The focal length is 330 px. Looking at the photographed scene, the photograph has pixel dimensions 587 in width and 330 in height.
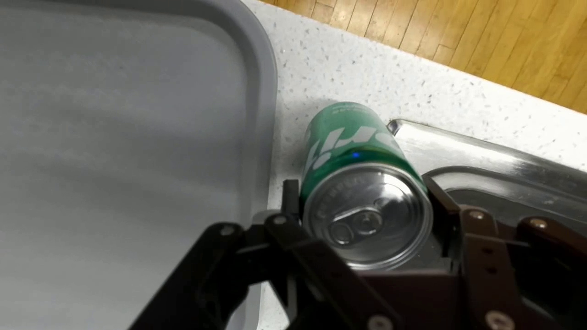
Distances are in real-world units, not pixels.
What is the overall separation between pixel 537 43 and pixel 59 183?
1316 millimetres

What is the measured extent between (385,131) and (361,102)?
0.07 meters

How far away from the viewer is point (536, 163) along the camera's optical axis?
25.5 cm

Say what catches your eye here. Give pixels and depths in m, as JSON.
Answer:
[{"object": "white counter", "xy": [321, 55], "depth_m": 0.225}, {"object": "sink", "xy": [482, 154], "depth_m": 0.252}, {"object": "gray tray", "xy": [133, 151], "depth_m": 0.241}]

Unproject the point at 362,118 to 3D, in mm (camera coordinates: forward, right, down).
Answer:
(184, 36, -24)

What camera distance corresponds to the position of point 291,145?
0.806 ft

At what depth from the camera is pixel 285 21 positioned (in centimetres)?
21.7

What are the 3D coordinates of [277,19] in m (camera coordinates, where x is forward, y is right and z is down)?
(0.216, -0.013, -0.092)

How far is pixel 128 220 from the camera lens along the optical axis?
259 mm

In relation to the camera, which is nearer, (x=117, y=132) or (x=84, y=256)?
(x=117, y=132)

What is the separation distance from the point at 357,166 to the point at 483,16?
1148 mm

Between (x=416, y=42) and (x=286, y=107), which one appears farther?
(x=416, y=42)

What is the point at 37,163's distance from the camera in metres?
0.24

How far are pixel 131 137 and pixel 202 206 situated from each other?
0.234ft

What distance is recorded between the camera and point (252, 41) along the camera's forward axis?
0.673ft

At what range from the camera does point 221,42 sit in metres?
0.22

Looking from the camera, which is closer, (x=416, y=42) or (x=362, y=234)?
(x=362, y=234)

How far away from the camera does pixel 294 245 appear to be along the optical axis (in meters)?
0.10
